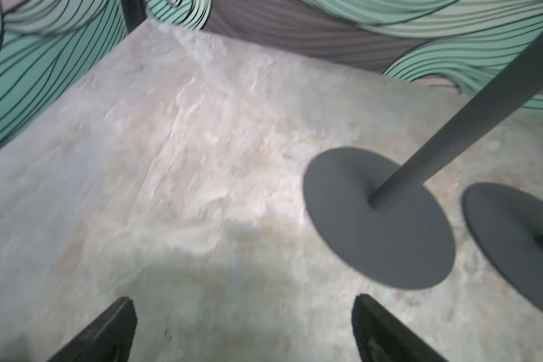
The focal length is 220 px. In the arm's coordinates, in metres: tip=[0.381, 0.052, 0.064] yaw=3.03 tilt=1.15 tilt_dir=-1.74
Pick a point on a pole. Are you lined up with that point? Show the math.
Pole: at (454, 139)
Where the gripper would land if it went straight down: (232, 324)
Offset right in the picture ≈ 0.132 m
Offset up in the picture ≈ 0.083 m
Picture right, in the arm's axes = (cos(yaw), sin(yaw)) = (cos(3.03), sin(3.03)) = (-0.994, 0.111)
Picture up, in the arm's axes = (-sin(yaw), cos(yaw)) = (-0.111, -0.994)
Move = offset right × picture right + offset up × picture up = 0.132 × (-0.994, 0.111) + 0.083 × (-0.111, -0.994) = (-0.140, -0.068) m
Goal = tip + move = (0.381, 0.052) + (-0.140, -0.068) = (0.241, -0.016) m
Length of the move = √((-0.140)² + (-0.068)²) = 0.156 m
Lined up (within 0.02 m)? 0.156 ≥ 0.02, so no
